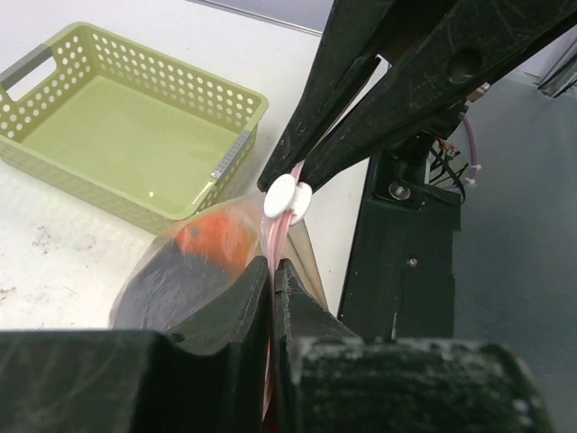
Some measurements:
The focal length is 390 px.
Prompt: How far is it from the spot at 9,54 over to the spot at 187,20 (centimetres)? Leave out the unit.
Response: 28.6

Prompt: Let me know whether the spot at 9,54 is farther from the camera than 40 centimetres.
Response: Yes.

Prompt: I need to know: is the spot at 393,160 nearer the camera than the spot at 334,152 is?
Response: No.

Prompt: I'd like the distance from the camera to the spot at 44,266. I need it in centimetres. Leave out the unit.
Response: 43.0

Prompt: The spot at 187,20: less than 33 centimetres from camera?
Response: No.

